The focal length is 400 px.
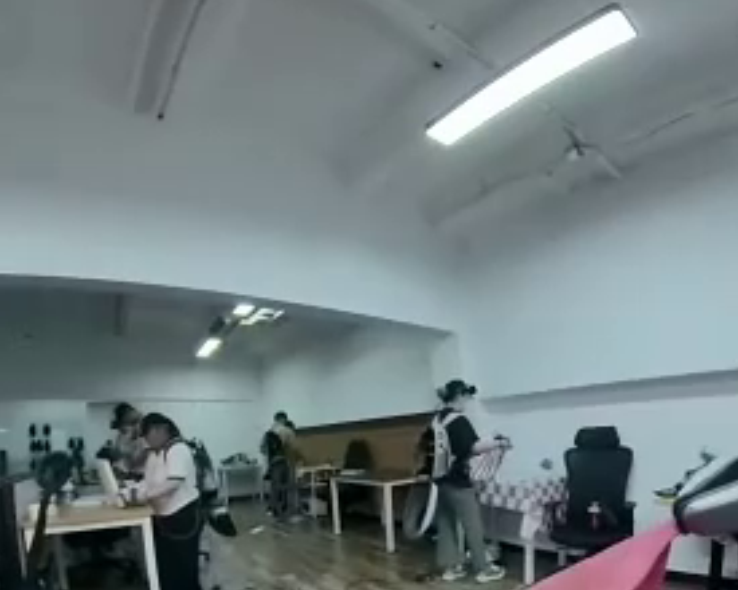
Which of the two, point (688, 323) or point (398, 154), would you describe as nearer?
point (688, 323)

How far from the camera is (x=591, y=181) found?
3.025m

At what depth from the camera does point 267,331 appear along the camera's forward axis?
18.999 feet

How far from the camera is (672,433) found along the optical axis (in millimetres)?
2165

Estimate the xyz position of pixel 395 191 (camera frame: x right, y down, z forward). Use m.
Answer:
(0.223, -0.906, 3.699)

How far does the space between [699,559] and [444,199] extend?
3.444 metres

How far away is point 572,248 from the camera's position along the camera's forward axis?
3.056 metres

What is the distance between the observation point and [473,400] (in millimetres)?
3585

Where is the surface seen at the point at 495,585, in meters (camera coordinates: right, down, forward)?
(0.874, 1.970, 2.210)

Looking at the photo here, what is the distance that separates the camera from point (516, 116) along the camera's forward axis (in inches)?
107.43

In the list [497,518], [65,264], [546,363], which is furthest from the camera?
[546,363]

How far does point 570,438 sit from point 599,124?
89.82 inches

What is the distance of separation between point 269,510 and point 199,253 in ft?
12.903

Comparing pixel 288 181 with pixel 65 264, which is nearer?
pixel 65 264

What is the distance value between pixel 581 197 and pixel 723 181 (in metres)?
1.058

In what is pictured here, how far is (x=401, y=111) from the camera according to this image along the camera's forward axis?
9.896ft

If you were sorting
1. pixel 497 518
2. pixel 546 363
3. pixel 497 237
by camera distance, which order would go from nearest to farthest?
pixel 497 518 < pixel 546 363 < pixel 497 237

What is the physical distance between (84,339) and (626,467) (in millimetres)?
5739

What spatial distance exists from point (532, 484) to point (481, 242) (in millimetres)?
2230

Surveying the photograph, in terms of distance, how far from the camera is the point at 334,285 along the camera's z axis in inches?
124.77

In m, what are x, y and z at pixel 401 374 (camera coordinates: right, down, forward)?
(0.342, 0.834, 4.323)

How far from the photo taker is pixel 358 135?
328.1 centimetres

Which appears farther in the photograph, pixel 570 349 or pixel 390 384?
pixel 390 384
